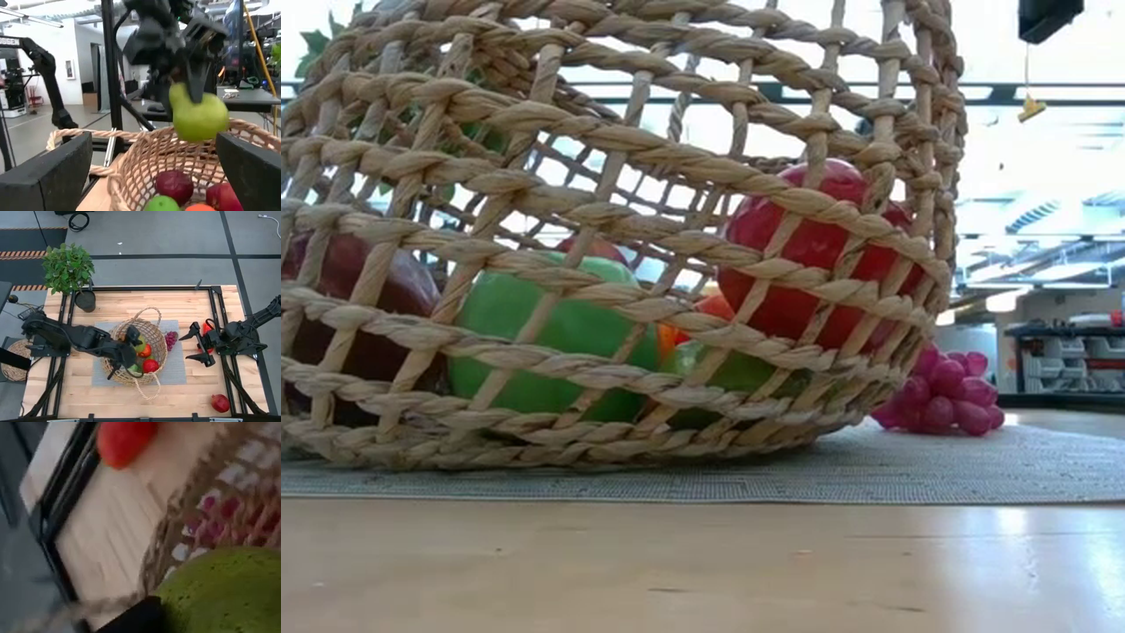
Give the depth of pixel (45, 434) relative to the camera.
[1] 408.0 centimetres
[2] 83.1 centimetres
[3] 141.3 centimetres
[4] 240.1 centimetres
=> [2]
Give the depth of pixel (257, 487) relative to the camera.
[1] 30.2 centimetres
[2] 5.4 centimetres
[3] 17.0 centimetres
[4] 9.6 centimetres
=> [1]
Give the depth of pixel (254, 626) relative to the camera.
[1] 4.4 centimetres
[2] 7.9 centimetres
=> [2]
